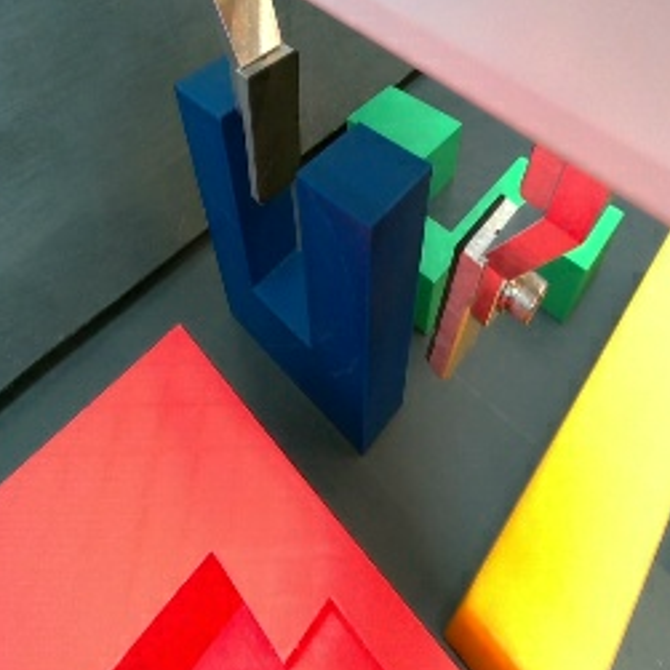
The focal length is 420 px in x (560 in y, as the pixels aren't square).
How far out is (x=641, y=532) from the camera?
0.135 m

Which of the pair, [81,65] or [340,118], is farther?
[340,118]

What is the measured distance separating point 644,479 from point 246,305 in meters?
0.171

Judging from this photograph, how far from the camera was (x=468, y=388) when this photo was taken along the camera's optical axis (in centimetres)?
20.7

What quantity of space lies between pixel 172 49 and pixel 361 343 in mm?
199

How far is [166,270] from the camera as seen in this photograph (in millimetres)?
255

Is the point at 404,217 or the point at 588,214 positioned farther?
the point at 404,217

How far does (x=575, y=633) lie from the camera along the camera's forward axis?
12.2 cm

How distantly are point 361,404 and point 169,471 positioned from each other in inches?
2.90

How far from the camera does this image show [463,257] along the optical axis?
0.109m

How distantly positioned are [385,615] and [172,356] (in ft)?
0.324

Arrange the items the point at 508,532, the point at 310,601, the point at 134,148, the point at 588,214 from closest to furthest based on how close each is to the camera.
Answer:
1. the point at 588,214
2. the point at 310,601
3. the point at 508,532
4. the point at 134,148

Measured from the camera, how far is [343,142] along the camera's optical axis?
0.135 m

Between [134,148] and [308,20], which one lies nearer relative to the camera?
[134,148]

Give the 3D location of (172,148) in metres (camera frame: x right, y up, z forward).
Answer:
(-0.098, 0.084, 0.249)

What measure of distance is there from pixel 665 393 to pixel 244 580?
0.161 meters

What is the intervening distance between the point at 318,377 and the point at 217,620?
8.1cm

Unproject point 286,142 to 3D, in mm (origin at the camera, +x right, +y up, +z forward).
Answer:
(-20, 59, 170)

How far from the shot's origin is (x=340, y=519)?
178 mm

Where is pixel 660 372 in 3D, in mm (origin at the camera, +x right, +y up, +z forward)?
(127, -11, 164)

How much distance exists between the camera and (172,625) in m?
0.120

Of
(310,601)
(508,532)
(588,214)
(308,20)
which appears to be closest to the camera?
(588,214)

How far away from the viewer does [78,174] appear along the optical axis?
0.732ft
